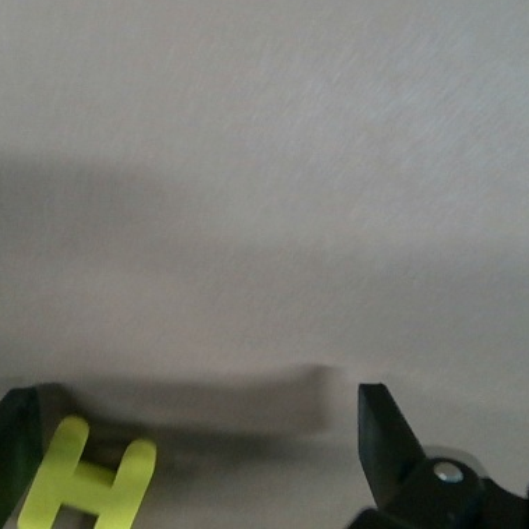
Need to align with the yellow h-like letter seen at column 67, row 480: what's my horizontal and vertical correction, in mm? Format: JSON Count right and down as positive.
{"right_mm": -35, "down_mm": 15}
